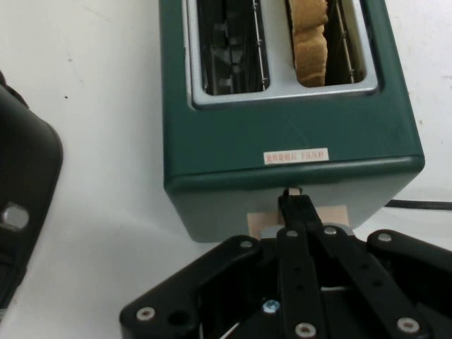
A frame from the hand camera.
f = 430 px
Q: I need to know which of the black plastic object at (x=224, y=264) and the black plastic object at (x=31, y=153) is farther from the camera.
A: black plastic object at (x=31, y=153)
